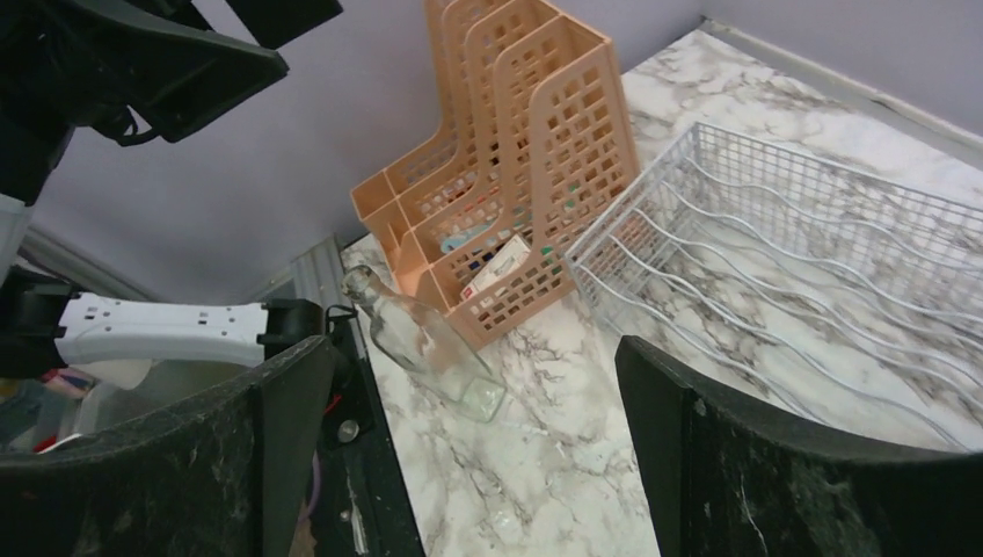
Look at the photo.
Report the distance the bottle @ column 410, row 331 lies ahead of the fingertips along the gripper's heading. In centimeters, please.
roughly 17.9 centimeters

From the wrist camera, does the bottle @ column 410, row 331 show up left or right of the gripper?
left

